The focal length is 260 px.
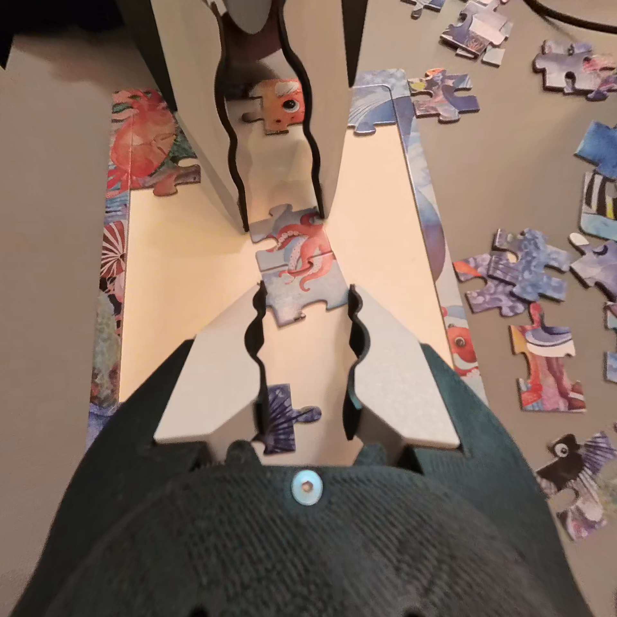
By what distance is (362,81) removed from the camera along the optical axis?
0.194 metres

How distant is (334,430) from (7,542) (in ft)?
0.555

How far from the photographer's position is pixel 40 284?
157 millimetres

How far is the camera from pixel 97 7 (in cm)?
19.8

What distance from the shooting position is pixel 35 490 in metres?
0.132

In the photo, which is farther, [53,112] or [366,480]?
[53,112]

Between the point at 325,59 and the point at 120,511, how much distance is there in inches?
6.66

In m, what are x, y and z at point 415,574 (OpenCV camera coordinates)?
(0.017, 0.041, 0.040)

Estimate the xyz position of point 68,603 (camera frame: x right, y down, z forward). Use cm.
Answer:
(-3.5, 4.3, 3.8)

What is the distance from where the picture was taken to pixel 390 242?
0.164m

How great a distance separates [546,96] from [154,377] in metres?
0.307

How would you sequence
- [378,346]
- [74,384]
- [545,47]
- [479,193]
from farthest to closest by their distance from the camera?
[545,47], [479,193], [74,384], [378,346]

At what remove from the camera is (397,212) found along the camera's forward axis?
16.9cm

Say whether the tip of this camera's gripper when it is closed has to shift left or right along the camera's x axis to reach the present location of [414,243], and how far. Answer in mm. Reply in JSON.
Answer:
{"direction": "right", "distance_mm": 67}

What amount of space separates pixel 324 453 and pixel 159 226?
16.9 cm

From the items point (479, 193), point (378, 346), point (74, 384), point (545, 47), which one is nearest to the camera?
point (378, 346)

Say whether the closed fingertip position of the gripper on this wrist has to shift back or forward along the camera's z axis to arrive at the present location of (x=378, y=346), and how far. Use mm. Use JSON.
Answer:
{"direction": "back", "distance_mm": 63}

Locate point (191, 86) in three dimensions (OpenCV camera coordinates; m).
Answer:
(-0.053, -0.100, 0.116)

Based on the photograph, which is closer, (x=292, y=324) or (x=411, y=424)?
(x=411, y=424)

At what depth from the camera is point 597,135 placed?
0.181 m

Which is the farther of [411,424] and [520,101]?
[520,101]

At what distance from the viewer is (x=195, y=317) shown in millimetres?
153

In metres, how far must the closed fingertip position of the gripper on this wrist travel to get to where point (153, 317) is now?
0.093

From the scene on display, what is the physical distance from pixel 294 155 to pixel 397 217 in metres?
0.083

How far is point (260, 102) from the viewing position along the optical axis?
0.189 m

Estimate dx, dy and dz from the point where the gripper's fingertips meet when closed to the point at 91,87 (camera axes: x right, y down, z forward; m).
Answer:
(-0.161, -0.150, 0.040)

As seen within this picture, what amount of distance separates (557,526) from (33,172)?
0.372m
